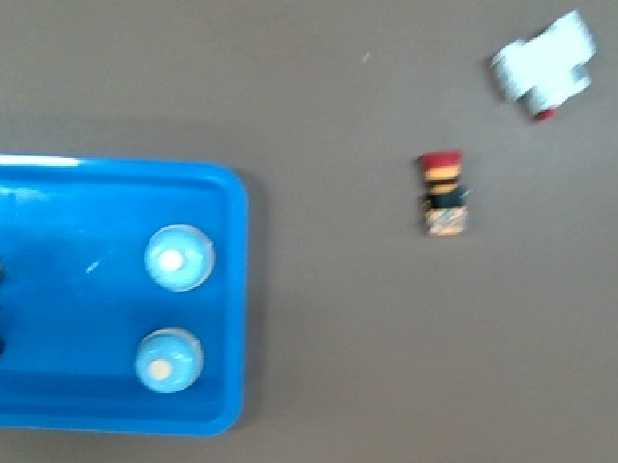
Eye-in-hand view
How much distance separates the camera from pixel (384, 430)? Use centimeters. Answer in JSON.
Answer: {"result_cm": 61.8}
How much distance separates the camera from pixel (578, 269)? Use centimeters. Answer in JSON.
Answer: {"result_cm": 59.8}
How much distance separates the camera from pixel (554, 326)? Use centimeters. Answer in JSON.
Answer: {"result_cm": 60.1}
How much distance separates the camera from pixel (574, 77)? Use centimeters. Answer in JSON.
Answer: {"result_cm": 55.9}
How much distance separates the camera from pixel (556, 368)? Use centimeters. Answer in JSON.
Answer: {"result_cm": 60.3}
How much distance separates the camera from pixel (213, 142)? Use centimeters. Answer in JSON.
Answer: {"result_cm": 61.8}
